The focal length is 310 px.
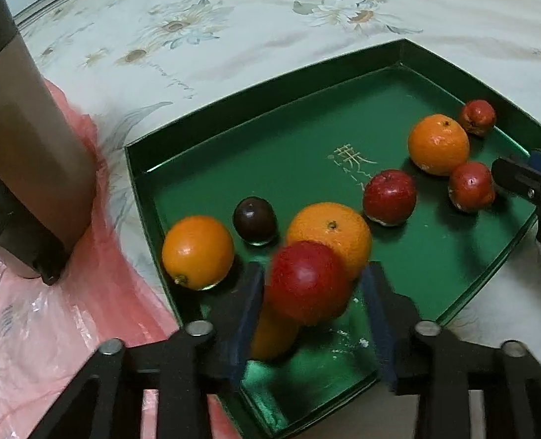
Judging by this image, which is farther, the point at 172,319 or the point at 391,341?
the point at 172,319

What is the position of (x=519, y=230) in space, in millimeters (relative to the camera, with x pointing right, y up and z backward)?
(169, -12, -157)

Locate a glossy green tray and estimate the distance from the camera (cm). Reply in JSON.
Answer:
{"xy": [260, 96], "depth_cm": 24.2}

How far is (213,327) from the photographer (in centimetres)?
8.3

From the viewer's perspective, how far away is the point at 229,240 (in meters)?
0.162

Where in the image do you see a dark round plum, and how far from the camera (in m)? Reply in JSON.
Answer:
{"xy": [255, 218], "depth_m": 0.172}

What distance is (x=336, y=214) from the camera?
0.482 feet

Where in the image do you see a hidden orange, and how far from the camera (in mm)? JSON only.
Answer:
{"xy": [272, 332], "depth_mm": 128}

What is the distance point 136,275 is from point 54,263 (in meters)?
0.085

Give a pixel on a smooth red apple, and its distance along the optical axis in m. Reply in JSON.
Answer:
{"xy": [310, 281], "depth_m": 0.103}

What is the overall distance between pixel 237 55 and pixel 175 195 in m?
0.193

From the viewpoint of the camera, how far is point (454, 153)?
6.62 inches

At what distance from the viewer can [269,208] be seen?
0.176 meters

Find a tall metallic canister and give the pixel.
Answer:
[3, 135]

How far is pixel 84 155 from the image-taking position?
236 mm

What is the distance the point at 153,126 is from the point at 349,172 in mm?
183

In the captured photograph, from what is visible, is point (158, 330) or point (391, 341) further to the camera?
point (158, 330)

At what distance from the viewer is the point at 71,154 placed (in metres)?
0.209

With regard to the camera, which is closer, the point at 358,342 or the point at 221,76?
the point at 358,342

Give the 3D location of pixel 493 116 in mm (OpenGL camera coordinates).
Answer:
(181, 82, -189)

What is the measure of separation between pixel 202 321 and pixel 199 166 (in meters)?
0.166

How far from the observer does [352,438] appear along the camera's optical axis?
0.116m
